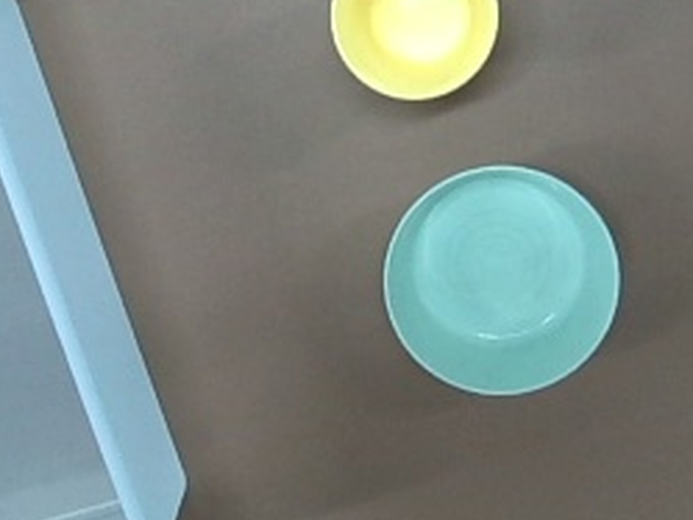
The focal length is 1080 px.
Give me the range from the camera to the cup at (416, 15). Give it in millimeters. about 561 mm
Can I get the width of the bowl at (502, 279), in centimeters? about 12.4 cm
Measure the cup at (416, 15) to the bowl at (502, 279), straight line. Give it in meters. about 0.151 m
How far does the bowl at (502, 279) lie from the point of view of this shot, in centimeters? about 58.9 cm
